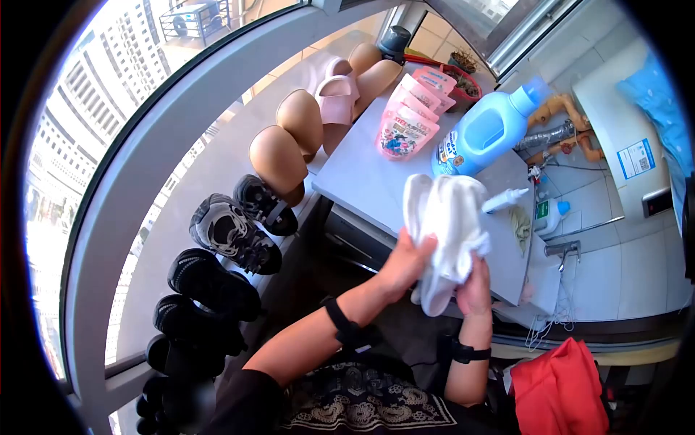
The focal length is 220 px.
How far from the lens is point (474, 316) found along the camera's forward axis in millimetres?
327

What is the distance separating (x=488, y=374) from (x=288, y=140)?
0.618m

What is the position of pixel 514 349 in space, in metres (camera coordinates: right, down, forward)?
(0.837, 0.661, 0.847)

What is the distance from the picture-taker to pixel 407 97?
1.364 feet

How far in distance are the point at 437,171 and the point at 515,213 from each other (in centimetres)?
34.5

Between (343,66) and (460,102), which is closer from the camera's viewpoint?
(343,66)

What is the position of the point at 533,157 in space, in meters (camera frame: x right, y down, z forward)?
(0.771, -0.311, 0.722)

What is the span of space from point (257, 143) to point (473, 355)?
58.8cm

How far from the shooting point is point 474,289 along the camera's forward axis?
12.74 inches

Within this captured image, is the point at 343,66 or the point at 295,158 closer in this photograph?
the point at 295,158

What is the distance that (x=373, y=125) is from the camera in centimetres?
54.7

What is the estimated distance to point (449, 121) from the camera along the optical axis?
63.3cm

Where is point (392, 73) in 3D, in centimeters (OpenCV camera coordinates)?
(9.8, -46.1, 54.4)

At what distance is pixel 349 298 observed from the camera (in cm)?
29.7

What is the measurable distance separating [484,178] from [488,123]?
28.65 inches

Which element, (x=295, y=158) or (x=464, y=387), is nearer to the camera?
(x=464, y=387)

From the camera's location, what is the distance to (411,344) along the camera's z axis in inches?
50.35

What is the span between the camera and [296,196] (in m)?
0.594

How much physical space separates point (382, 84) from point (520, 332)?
3.990ft

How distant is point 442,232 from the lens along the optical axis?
1.056 feet

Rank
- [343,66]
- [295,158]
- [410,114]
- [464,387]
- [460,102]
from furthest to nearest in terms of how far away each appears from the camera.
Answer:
[460,102] → [343,66] → [295,158] → [410,114] → [464,387]

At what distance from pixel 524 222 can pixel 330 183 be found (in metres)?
0.631

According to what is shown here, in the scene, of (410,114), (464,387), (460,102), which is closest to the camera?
(464,387)
